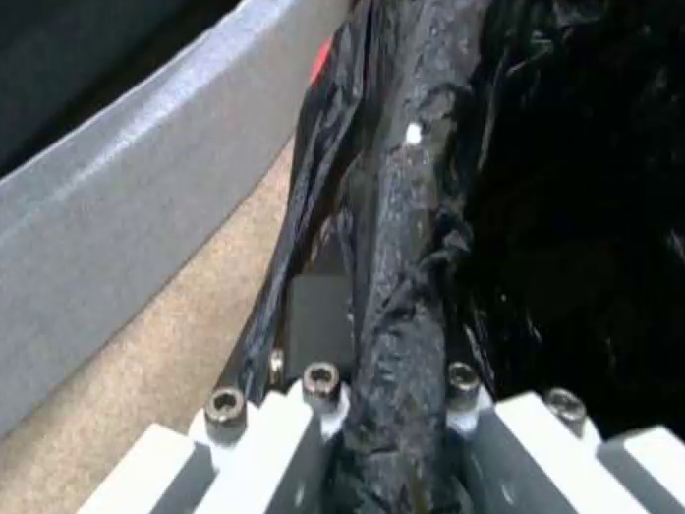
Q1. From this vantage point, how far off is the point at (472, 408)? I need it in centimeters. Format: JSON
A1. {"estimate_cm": 9.7}

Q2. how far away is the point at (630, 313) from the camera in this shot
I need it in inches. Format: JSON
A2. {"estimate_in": 9.0}

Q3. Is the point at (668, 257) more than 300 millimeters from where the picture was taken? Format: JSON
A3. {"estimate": false}

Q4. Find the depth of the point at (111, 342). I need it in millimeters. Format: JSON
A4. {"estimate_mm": 538}

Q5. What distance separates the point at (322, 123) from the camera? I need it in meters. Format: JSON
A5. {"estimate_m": 0.160}

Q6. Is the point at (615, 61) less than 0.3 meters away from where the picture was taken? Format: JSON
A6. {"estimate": true}

